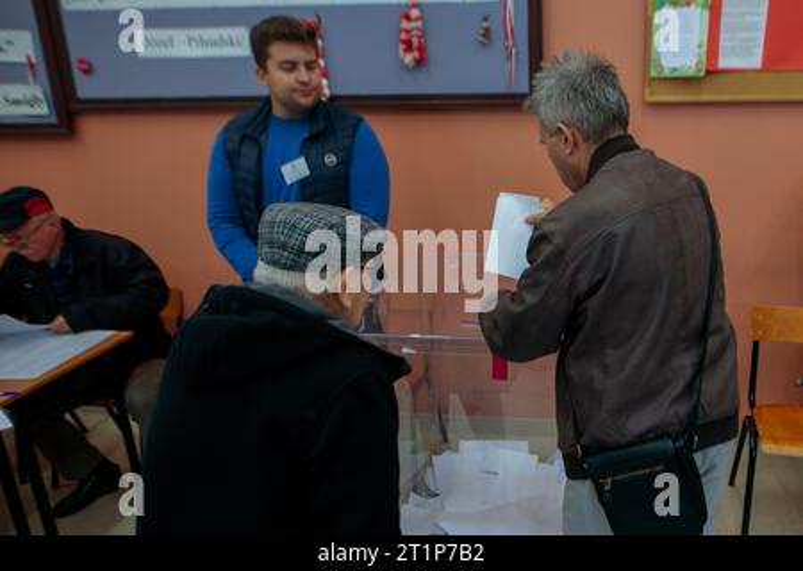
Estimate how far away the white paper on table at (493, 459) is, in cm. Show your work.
Edges: (459, 457), (537, 457)
True span: about 27.1 cm
Apparent span = 537 - 459 = 78 px
Focal length: about 670 px
Depth = focal length * true span / apparent span = 670 * 27.1 / 78 = 232.8 cm
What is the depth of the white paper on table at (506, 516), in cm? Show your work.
Edges: (439, 518), (561, 518)
True span: about 37.6 cm
Apparent span = 561 - 439 = 122 px
Depth = focal length * true span / apparent span = 670 * 37.6 / 122 = 206.5 cm
